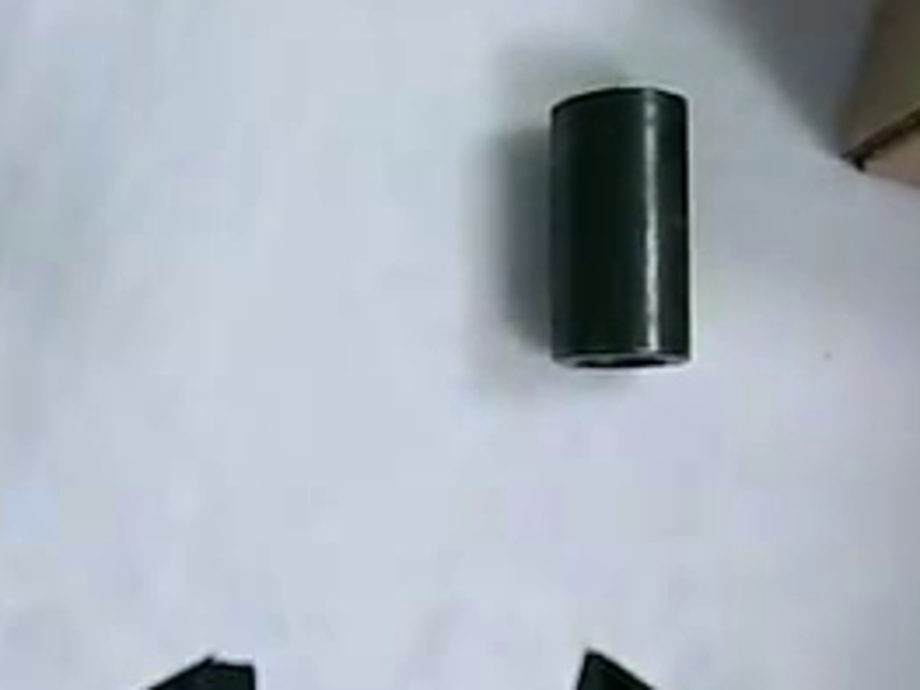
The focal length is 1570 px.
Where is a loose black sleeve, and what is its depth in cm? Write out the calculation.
Pixel: (620, 225)
Opposite edges: (619, 89), (619, 366)
Size in pixels = 366 - 89 = 277 px
Actual size ~ 3.7 cm
Depth = focal length * actual size / size in pixels = 1570 * 3.7 / 277 = 21.0 cm
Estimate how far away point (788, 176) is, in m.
0.235
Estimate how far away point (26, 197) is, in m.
0.222
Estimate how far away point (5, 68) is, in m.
0.224
